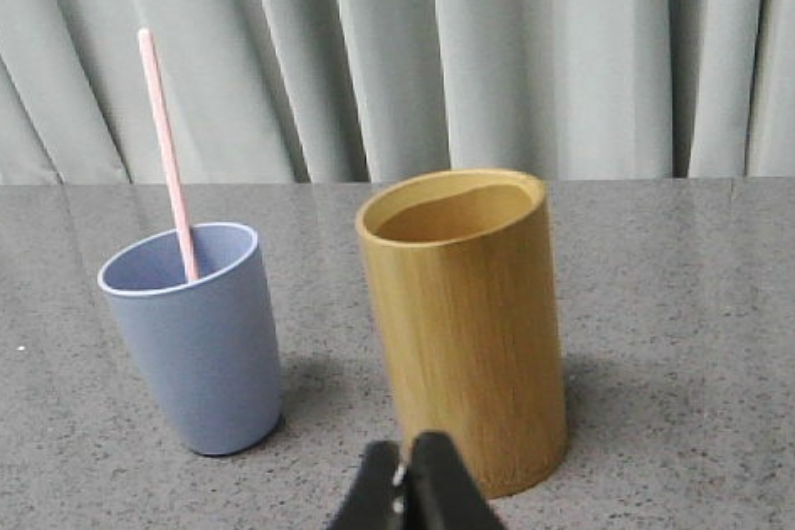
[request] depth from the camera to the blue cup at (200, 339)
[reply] 39 centimeters.
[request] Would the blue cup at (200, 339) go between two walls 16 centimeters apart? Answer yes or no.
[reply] Yes.
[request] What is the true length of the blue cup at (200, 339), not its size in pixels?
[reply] 12 centimeters.
